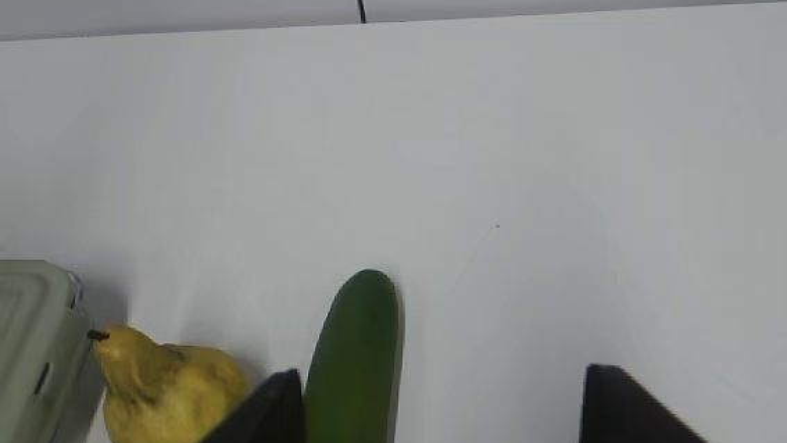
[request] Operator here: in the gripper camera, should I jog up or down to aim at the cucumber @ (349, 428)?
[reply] Down.
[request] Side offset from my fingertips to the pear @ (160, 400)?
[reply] Left 133mm.
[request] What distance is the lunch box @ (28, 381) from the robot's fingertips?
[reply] 312mm.
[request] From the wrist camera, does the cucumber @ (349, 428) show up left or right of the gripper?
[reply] Left.
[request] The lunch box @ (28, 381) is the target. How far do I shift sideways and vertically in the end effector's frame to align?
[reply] Left 206mm and down 122mm.
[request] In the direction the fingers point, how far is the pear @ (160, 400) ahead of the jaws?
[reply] 182mm.
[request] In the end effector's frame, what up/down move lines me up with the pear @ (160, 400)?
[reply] Down 122mm.
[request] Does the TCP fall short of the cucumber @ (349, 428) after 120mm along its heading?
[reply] Yep.
